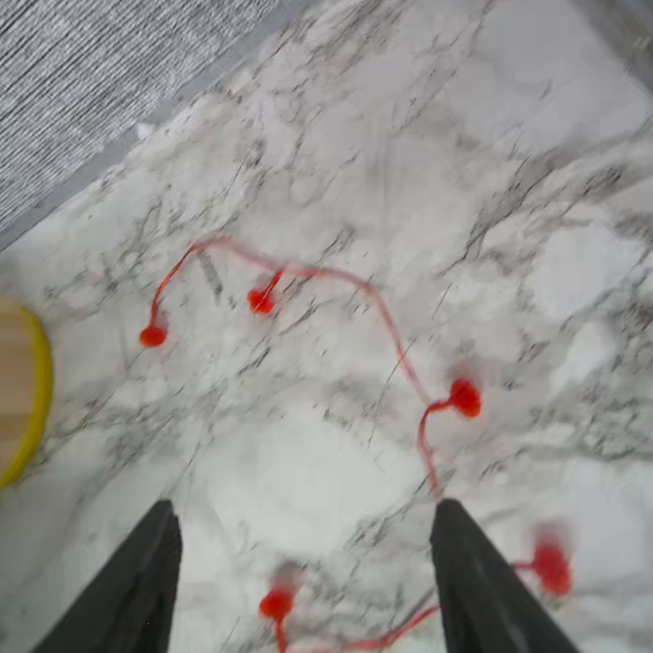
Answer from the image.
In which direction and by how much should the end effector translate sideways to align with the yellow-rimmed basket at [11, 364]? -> Centering the tool tip on the yellow-rimmed basket calls for a sideways translation of 0.243 m left.
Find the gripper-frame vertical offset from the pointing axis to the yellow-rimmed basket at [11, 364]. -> The up/down offset of the yellow-rimmed basket at [11, 364] from the tool axis, in gripper coordinates, is 0.136 m down.
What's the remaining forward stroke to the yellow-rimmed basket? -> Along the gripper's pointing direction, the yellow-rimmed basket lies ahead of the fingertips by 0.234 m.
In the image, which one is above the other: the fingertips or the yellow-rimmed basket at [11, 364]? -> The yellow-rimmed basket at [11, 364] appears above the fingertips in the image.
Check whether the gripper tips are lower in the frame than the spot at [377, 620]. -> No.
